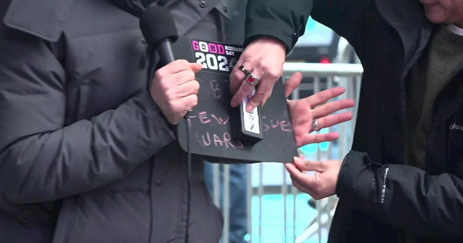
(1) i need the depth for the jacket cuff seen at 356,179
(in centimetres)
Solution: 152 cm
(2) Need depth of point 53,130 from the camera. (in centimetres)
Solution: 135 cm
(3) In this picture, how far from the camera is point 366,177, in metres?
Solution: 1.52 m
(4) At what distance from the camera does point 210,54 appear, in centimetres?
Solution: 150 cm
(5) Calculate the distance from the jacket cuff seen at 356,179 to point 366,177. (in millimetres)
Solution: 20 mm
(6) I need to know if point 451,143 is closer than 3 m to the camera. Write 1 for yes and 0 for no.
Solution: 1
